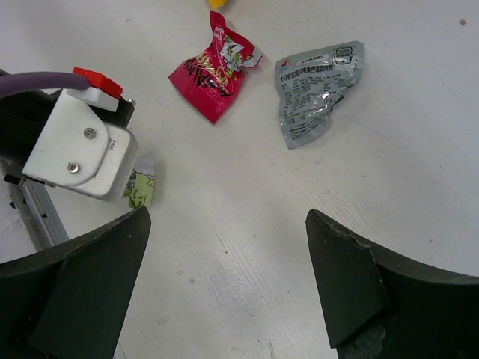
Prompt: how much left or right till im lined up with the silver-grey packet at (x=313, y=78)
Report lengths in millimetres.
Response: right by 77 mm

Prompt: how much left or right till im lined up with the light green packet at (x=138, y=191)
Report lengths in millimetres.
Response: left by 102 mm

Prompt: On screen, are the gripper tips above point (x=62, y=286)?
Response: yes

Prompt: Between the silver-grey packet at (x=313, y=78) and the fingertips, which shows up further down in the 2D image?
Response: the fingertips

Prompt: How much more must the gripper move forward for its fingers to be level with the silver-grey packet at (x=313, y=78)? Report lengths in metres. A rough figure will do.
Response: about 0.18 m

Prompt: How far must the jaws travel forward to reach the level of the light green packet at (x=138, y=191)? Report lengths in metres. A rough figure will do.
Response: about 0.11 m

